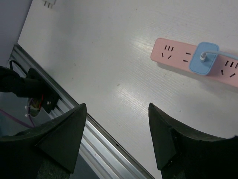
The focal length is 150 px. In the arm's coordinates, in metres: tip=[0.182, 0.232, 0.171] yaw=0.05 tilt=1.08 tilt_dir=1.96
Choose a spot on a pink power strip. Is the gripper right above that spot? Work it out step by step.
Pink power strip: at (174, 56)
Where the gripper would land: (164, 106)
Error right in the image ≈ 0.030 m
Error up in the image ≈ 0.088 m
Image right, in the arm's axes = (cos(yaw), sin(yaw)) = (cos(0.05), sin(0.05)) = (0.999, 0.050)
Image up, in the arm's axes = (-sin(yaw), cos(yaw)) = (-0.050, 0.999)
Move = error right · image right + error up · image up = 0.030 · (0.999, 0.050) + 0.088 · (-0.050, 0.999) = (0.026, 0.089) m
Goal = tip + move = (0.182, 0.232) + (0.026, 0.089) = (0.208, 0.321) m
Distance to move = √(0.026² + 0.089²) = 0.093 m
Lined up (within 0.02 m)? 0.093 ≥ 0.02, so no
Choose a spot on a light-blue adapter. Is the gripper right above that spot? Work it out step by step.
Light-blue adapter: at (201, 66)
Where the gripper would land: (164, 106)
Error right in the image ≈ 0.072 m
Error up in the image ≈ 0.053 m
Image right, in the arm's axes = (cos(yaw), sin(yaw)) = (cos(0.05), sin(0.05)) = (0.999, 0.050)
Image up, in the arm's axes = (-sin(yaw), cos(yaw)) = (-0.050, 0.999)
Move = error right · image right + error up · image up = 0.072 · (0.999, 0.050) + 0.053 · (-0.050, 0.999) = (0.069, 0.057) m
Goal = tip + move = (0.182, 0.232) + (0.069, 0.057) = (0.251, 0.289) m
Distance to move = √(0.069² + 0.057²) = 0.089 m
Lined up (within 0.02 m)? 0.089 ≥ 0.02, so no
